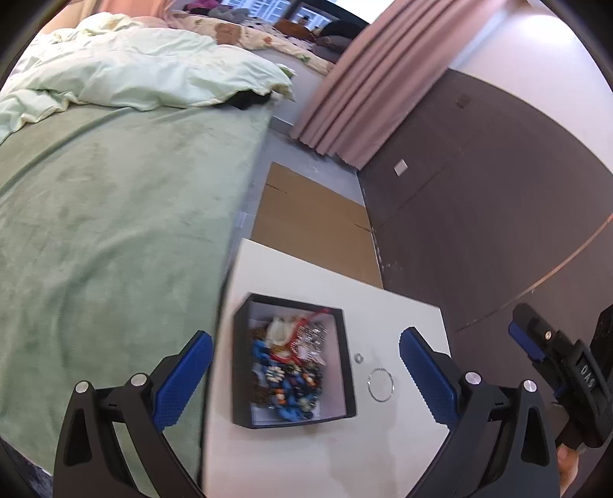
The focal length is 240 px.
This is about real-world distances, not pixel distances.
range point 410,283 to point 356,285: 75.4 cm
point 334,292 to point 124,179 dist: 35.8 cm
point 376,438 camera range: 23.8 cm
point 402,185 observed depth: 124.9 cm
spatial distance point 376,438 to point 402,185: 131.0 cm
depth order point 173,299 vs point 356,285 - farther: Point 356,285
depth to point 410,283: 101.2 cm
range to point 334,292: 34.4 cm
